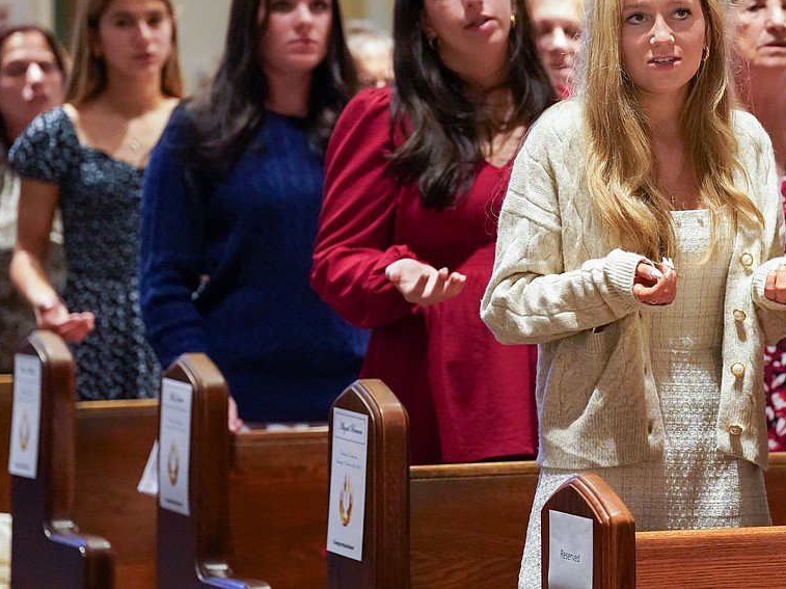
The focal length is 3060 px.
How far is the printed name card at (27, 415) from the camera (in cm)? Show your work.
Endpoints: (29, 354), (22, 477)
Physical size ~ 22.5 cm
Apparent size = sqrt((29 - 22)**2 + (477 - 354)**2) = 123 px
Distance from the camera = focal length * physical size / apparent size = 3060 * 22.5 / 123 = 559.8 cm
